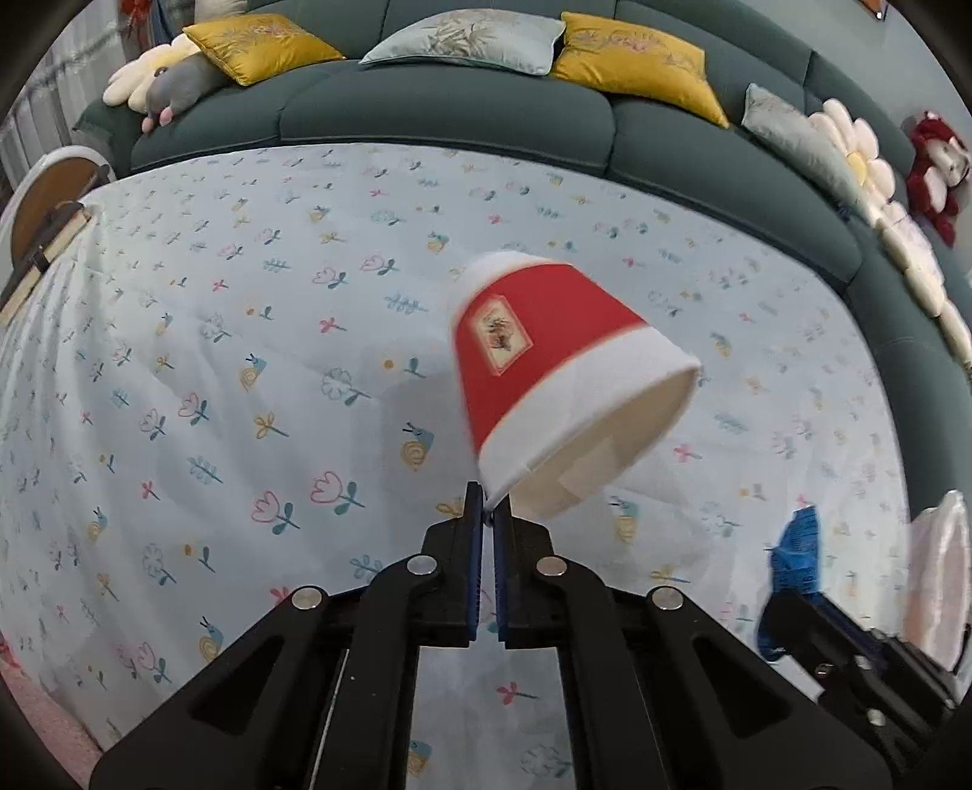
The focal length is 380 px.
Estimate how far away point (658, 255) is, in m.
0.247
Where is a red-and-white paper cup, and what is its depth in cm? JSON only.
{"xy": [571, 385], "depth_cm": 9.0}
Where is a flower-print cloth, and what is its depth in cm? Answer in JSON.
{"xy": [231, 407], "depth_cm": 15.9}
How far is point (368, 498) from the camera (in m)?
0.148
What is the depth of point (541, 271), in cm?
12.1
